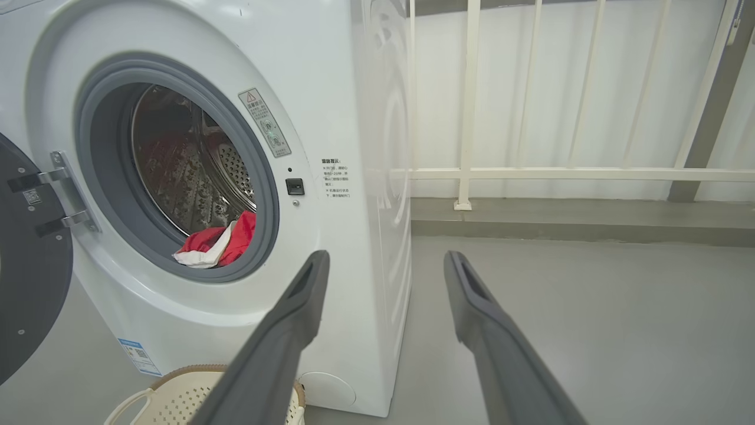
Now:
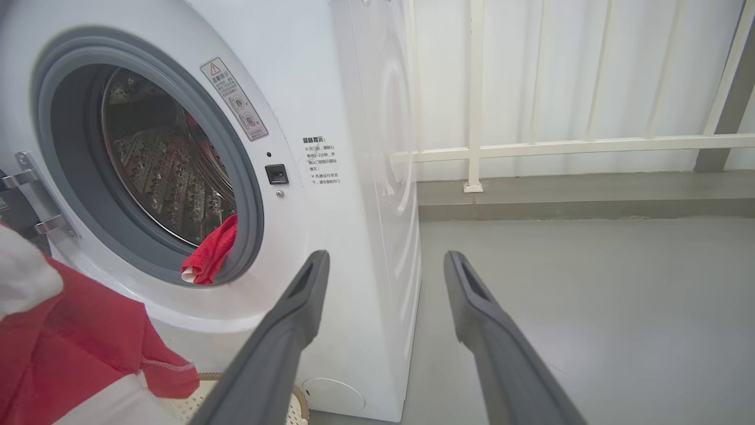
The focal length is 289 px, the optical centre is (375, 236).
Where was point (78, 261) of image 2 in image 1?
[96, 254]
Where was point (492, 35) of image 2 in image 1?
[485, 68]
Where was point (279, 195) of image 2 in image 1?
[295, 204]
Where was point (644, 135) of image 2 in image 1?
[621, 166]
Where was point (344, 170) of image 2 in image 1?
[354, 187]
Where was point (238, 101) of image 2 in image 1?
[268, 125]
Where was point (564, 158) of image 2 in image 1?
[548, 183]
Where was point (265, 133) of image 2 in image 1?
[289, 152]
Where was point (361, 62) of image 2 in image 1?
[372, 99]
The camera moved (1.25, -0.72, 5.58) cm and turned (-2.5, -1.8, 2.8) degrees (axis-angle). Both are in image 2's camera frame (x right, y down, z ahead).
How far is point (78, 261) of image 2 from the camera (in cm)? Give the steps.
Same point in image 1: (96, 254)
Lens distortion: too large to triangulate
Depth ≈ 46.7 cm
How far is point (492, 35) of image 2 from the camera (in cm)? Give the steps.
Same point in image 1: (485, 68)
Lens distortion: small
Corrected for the turn = (485, 68) rotated by (2.5, 1.8, -2.8) degrees = (490, 43)
Disparity in y = 43 − 35 = 8 px, too small to triangulate
Depth ≈ 101.3 cm
